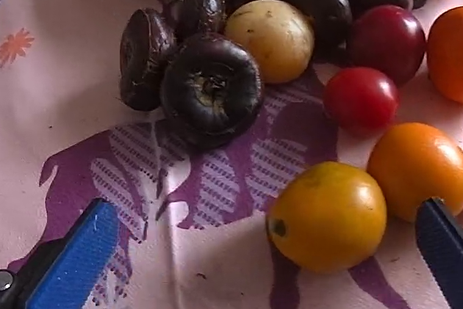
Compared with the yellow fruit at (326, 222), which side is the dark wrinkled fruit at (210, 85) on in the image, left or right?
left
Would a 1.9 centimetres gap between the fingers be too small for the dark wrinkled fruit at (210, 85)?
yep
which way does the dark wrinkled fruit at (210, 85) move in the image to get to the yellow fruit at (326, 222), up or down?
down
